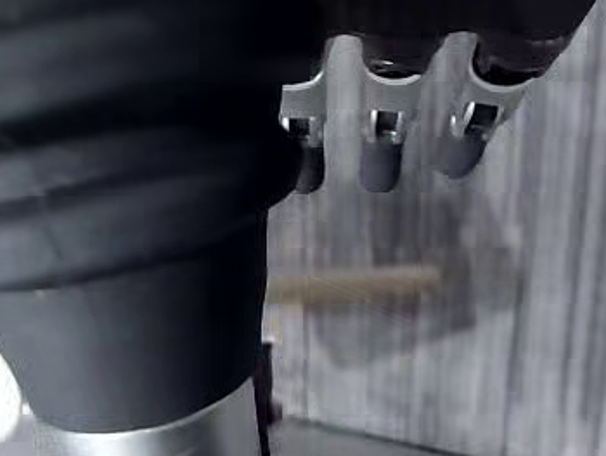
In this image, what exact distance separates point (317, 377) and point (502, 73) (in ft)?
2.109

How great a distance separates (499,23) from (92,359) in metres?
0.079

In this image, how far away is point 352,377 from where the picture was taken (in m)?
0.691

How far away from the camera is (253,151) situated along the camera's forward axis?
59 mm

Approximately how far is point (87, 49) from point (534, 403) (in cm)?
60.7

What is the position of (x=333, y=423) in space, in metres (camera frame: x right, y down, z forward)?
(0.044, 0.278, 0.714)

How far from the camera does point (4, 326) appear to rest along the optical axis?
5.9 centimetres

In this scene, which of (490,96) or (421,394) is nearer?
(490,96)

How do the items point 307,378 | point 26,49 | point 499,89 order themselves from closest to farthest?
point 26,49 → point 499,89 → point 307,378

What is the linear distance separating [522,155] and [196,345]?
561 millimetres

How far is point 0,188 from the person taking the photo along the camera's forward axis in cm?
5.1

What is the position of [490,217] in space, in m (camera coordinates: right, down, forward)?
(0.207, -0.010, 0.580)

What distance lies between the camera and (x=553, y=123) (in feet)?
1.777

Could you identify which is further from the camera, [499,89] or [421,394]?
[421,394]

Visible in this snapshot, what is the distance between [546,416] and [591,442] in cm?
4.7

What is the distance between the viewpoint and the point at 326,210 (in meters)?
0.711

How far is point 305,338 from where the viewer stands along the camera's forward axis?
739mm

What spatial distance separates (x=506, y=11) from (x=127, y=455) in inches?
3.36

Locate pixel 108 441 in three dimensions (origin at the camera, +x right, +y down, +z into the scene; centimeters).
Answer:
(-2.4, 2.7, 6.2)

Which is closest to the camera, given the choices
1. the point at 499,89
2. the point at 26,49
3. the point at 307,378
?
the point at 26,49

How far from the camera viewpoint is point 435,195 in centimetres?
61.9

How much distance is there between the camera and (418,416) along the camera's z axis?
63.3 centimetres

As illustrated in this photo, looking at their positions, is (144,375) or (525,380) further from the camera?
(525,380)
